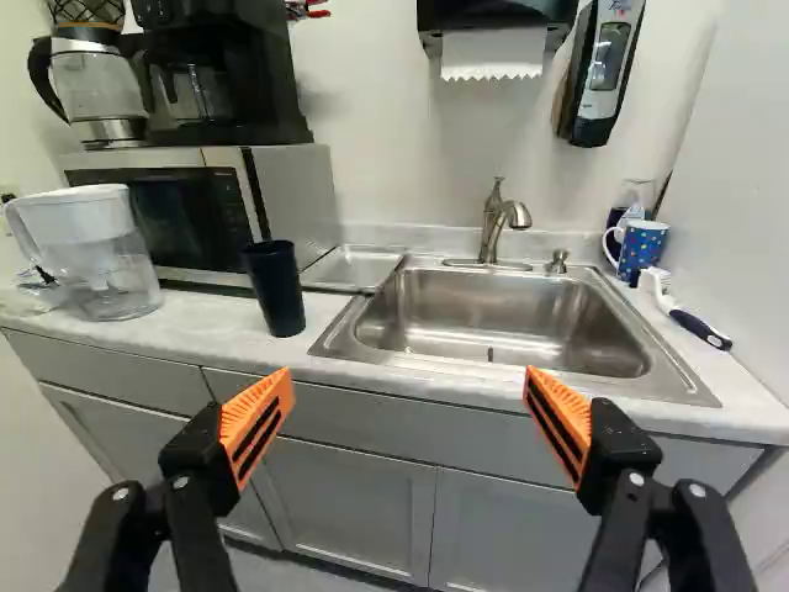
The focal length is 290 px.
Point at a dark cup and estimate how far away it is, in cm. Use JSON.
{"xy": [273, 287], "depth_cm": 50.8}
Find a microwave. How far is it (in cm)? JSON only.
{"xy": [184, 217], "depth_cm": 63.0}
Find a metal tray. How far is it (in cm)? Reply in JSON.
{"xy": [351, 268], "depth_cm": 86.7}
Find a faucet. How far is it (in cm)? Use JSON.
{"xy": [493, 227], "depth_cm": 77.7}
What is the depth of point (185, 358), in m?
0.540
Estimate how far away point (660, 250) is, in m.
0.698
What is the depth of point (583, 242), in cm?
86.1
